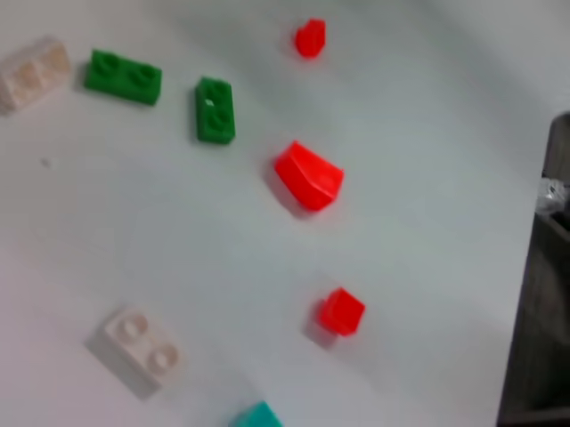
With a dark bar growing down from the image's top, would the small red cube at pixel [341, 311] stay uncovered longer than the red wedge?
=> Yes.
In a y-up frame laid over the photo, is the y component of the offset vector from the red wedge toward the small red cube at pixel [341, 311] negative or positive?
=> Negative.
